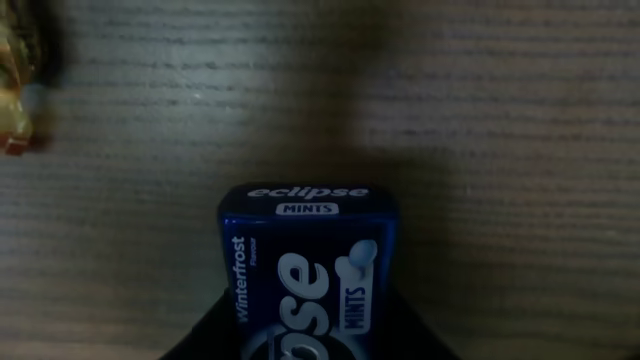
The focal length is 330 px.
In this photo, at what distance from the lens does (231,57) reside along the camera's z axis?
8.0cm

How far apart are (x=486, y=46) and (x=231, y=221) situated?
72mm

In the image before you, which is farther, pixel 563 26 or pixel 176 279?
pixel 176 279

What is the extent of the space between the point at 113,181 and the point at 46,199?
0.068ft

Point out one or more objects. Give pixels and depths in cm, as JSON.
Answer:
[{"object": "dark-blue rectangular mint tin", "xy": [308, 270], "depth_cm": 6.7}]

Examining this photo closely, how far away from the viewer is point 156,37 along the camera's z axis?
3.11 inches

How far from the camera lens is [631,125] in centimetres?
8.3

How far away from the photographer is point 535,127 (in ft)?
0.274

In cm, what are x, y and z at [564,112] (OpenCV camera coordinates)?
(6.2, -1.8, 8.2)

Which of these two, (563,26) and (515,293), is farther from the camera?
(515,293)

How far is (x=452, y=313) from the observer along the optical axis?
99 mm

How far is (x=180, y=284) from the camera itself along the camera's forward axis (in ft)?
0.321

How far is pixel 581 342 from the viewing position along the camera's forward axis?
0.101 metres

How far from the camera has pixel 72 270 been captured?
0.318 ft

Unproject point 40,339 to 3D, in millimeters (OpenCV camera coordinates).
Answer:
(-89, 50, 104)

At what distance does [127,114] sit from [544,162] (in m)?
0.110

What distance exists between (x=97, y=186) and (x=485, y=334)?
0.122m
